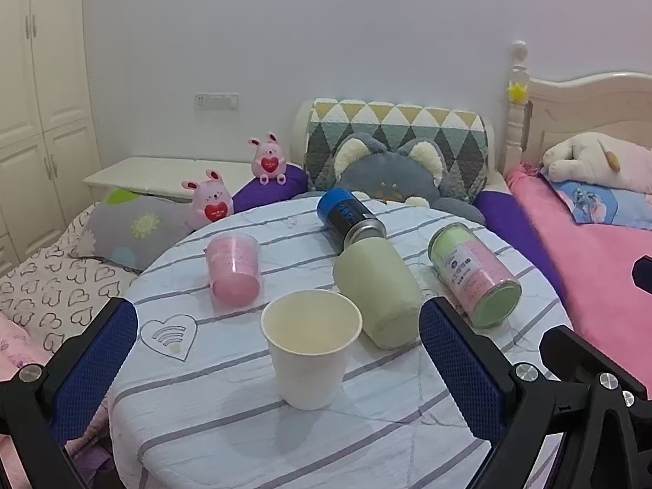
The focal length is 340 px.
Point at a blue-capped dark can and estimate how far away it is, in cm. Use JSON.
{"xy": [346, 215], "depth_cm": 45.2}
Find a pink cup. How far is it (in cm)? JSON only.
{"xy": [232, 255], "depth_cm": 37.3}
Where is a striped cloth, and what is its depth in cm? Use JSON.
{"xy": [365, 475], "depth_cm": 18.1}
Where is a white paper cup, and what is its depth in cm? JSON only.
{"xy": [309, 327], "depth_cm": 27.0}
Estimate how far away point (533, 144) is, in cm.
103.7
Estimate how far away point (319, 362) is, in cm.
20.8
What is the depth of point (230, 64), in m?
1.423
